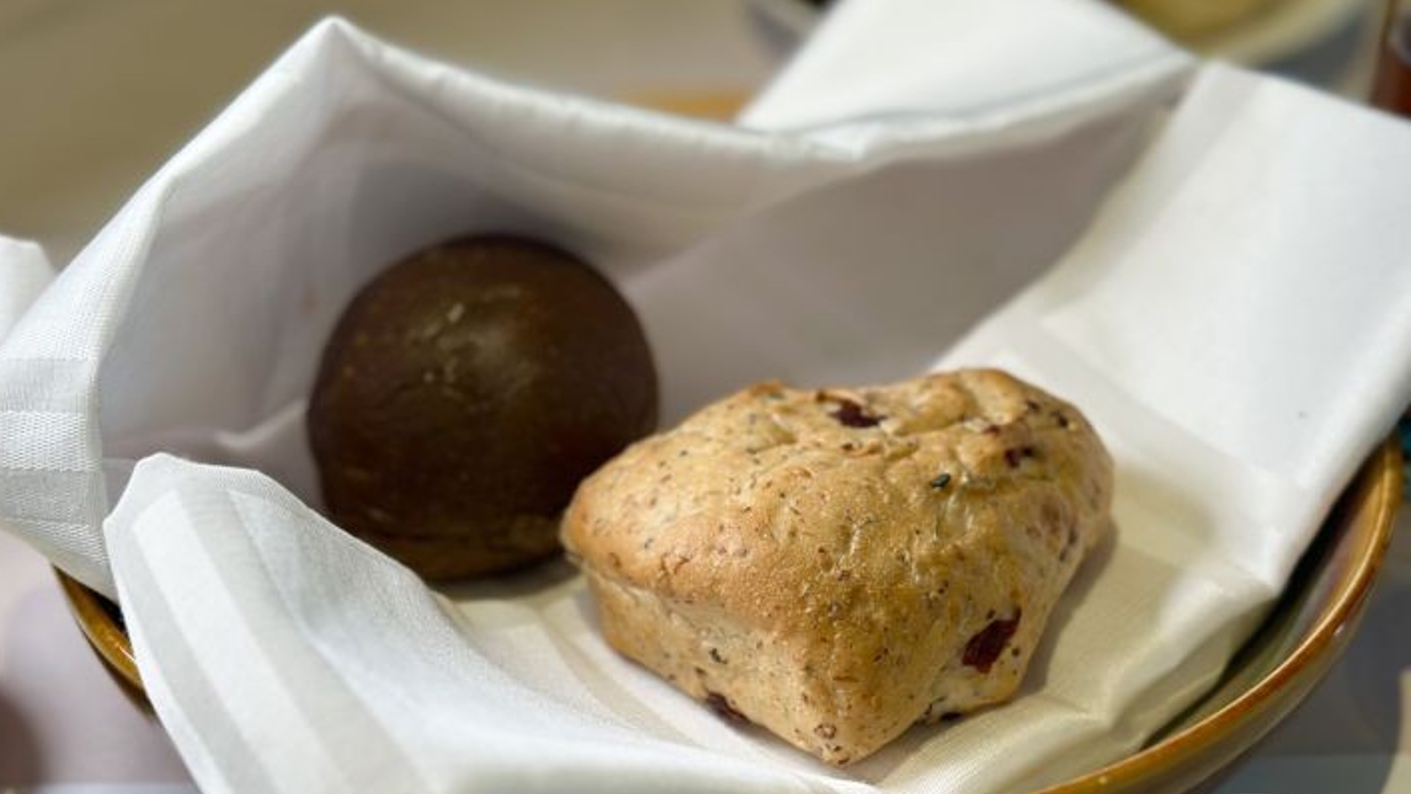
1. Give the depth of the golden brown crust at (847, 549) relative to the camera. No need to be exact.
About 0.44 meters
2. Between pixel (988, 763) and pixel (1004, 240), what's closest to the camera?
Pixel (988, 763)
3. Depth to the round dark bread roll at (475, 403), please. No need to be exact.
About 0.49 meters
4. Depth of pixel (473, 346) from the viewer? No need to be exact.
About 0.50 meters
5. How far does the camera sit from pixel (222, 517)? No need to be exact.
About 0.42 meters
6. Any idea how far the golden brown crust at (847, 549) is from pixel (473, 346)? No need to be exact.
About 0.09 meters
